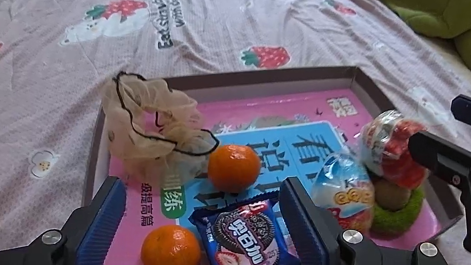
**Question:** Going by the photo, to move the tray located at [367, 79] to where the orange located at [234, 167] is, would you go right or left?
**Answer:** left

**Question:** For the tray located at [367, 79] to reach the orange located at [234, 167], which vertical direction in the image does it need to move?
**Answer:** down

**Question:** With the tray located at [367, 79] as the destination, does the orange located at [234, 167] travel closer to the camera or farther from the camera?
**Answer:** farther

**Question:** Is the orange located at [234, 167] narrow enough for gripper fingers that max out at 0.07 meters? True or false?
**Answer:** True.

